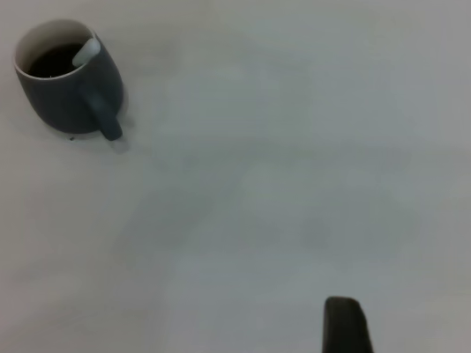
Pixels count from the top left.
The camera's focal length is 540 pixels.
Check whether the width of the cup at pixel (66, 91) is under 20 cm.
Yes.
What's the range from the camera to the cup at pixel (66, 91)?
Approx. 529 mm.
